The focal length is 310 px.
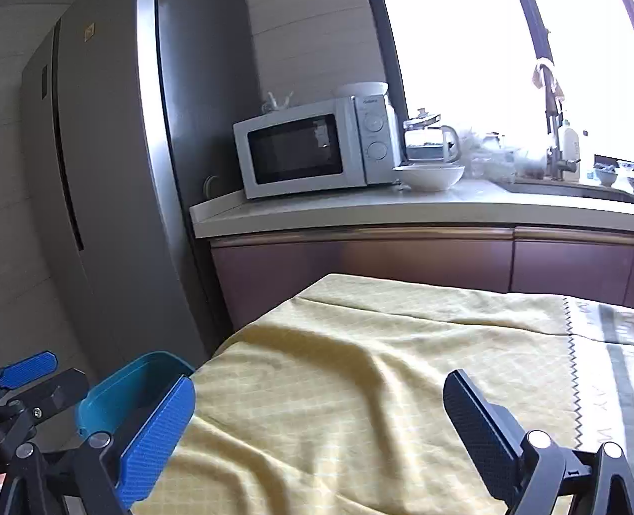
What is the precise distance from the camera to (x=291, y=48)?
39.94 inches

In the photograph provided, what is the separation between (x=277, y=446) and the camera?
198 millimetres

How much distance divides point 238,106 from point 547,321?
1.055 metres

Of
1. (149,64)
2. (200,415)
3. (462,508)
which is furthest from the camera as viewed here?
(149,64)

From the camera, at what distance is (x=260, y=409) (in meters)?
0.238

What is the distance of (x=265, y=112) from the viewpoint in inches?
38.22

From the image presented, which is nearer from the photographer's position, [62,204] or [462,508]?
[462,508]

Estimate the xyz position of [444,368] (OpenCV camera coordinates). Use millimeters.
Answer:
(118, 100, 252)

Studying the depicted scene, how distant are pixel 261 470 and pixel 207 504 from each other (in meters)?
0.048

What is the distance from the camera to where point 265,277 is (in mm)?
736

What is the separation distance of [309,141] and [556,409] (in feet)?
2.552

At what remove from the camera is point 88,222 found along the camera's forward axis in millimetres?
769

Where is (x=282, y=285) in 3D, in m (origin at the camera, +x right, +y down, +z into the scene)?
(-0.083, 0.067, 0.727)

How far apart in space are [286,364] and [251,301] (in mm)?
503

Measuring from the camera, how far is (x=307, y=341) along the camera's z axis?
0.309 metres

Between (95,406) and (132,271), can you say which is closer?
(95,406)

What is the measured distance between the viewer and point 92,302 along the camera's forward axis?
36.07 inches

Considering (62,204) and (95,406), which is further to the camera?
(62,204)

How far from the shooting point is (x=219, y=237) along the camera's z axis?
2.438 ft

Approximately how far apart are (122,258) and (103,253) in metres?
0.108

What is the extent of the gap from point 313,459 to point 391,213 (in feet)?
1.598

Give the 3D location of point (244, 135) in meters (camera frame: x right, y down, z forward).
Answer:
(-0.210, -0.361, 0.836)

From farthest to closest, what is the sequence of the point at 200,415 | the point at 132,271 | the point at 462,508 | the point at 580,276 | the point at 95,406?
the point at 132,271 → the point at 580,276 → the point at 95,406 → the point at 200,415 → the point at 462,508
